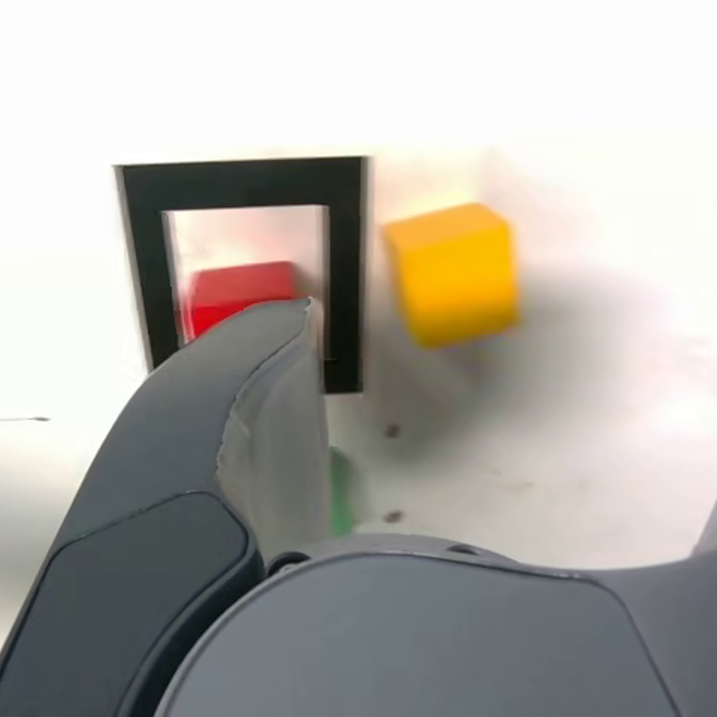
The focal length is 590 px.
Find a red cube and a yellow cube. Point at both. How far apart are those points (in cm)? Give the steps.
Red cube: pixel (233, 296), depth: about 21.5 cm
Yellow cube: pixel (450, 272), depth: about 20.8 cm
Difference across the image: about 7.8 cm
Depth difference = 21.5 - 20.8 = 0.7 cm
Total distance = sqrt(difference across the image^2 + depth difference^2) = sqrt(7.8^2 + 0.7^2) = 7.8 cm
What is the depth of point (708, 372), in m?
0.282
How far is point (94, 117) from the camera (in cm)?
21.1
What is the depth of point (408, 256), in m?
0.206
